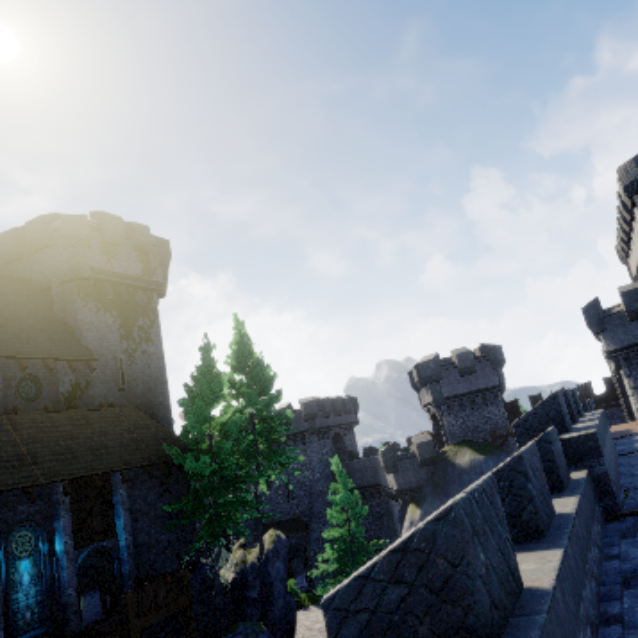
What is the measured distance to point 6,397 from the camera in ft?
93.4

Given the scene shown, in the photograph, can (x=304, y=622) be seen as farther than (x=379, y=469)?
No

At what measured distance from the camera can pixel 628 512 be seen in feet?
35.3

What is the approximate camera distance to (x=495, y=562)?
441 centimetres

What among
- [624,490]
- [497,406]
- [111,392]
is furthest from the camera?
[497,406]

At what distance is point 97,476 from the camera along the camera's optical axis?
2774 cm

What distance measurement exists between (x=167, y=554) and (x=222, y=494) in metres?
4.69

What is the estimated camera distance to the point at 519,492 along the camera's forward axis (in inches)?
260

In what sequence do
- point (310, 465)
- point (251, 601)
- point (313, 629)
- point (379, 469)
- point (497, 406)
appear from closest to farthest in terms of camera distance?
point (251, 601)
point (313, 629)
point (497, 406)
point (379, 469)
point (310, 465)

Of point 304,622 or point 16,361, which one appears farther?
point 304,622

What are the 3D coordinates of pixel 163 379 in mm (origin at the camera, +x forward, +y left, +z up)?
(37375, 9293, -3649)

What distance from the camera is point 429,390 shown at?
45275 millimetres

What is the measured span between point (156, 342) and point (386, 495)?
27.5 m

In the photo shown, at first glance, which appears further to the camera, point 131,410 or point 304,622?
point 304,622

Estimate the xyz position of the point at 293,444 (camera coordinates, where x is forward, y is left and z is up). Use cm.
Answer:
(5892, 205, -1237)

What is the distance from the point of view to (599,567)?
7.95m

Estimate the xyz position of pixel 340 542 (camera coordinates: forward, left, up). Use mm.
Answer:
(41478, -1829, -15634)

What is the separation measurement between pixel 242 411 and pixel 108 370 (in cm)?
766

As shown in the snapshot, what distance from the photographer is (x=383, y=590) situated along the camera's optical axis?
4206 millimetres

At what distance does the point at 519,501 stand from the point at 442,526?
3.03 meters

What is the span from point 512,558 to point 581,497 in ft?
14.0

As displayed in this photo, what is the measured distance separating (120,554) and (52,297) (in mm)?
15160

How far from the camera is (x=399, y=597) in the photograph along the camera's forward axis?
13.6 feet
